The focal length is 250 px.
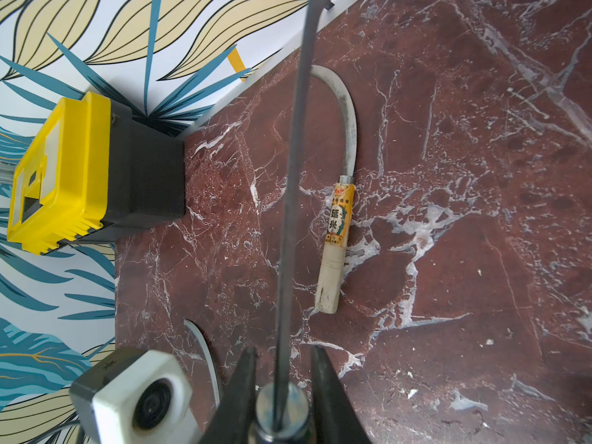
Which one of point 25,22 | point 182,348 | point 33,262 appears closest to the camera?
point 25,22

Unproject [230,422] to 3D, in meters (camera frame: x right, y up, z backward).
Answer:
(-0.016, -0.047, -0.062)

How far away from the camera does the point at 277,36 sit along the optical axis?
1.184 feet

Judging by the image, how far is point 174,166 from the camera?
43.8 centimetres

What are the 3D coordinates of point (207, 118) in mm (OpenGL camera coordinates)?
(-170, 182, -462)

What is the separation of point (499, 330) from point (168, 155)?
486 millimetres

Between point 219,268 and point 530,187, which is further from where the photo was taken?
point 219,268

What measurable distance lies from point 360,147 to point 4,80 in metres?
0.509

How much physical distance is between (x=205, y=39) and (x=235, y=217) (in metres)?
0.239

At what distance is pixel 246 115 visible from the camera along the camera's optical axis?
0.381 m

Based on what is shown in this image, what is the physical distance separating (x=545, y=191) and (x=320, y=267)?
0.623ft

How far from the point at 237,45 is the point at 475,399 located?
0.467m

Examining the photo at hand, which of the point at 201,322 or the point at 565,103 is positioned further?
the point at 201,322

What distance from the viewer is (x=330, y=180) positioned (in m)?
0.297

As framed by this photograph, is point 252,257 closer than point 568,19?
No

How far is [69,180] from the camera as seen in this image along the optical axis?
0.304m

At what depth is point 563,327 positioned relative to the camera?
0.621 feet

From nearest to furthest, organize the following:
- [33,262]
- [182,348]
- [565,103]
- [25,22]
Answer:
[565,103] → [25,22] → [182,348] → [33,262]

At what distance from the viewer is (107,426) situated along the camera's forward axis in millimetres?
102

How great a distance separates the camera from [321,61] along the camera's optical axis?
31.8 centimetres

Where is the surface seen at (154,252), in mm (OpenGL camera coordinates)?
(-287, -58, -490)

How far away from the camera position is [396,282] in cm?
24.9

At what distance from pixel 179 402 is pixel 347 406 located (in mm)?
102
